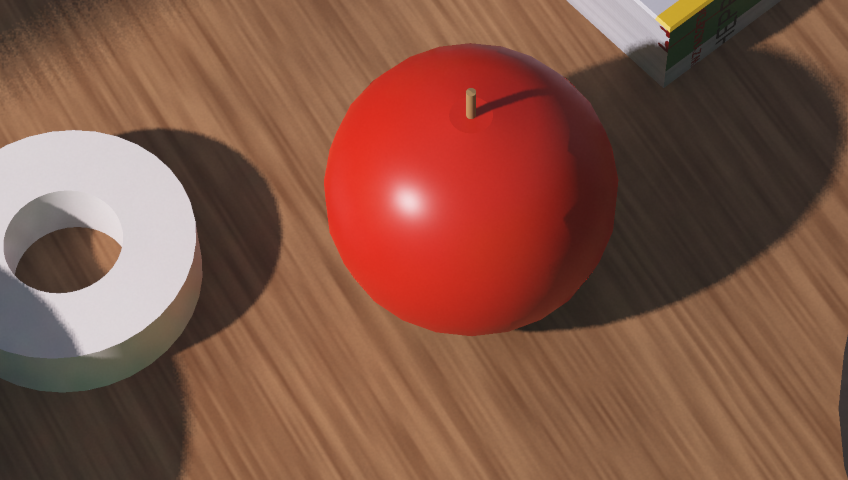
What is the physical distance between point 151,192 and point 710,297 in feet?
0.504

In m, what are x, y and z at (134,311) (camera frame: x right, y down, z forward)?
(-0.076, 0.019, 0.665)

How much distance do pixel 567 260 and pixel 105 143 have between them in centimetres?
13.7

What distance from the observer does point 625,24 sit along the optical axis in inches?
28.18

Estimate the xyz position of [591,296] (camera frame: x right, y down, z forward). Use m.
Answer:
(0.045, 0.015, 0.687)

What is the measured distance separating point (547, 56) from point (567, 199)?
103 millimetres

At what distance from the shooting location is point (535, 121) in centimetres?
63.4

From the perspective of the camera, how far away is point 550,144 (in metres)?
0.634

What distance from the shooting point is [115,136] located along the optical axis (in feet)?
2.274

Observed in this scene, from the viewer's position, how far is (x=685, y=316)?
2.242ft

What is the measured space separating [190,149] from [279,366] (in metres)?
0.074

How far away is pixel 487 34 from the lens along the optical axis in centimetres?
73.2

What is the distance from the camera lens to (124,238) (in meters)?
0.676

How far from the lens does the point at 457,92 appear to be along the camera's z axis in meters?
0.637

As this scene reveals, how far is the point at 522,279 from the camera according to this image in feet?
2.085

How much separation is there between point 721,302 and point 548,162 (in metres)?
0.081

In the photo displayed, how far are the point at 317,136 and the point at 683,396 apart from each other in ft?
0.423

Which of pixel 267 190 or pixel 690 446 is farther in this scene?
pixel 267 190

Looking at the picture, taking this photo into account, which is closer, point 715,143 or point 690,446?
point 690,446

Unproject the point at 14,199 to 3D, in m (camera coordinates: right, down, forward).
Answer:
(-0.110, -0.011, 0.683)
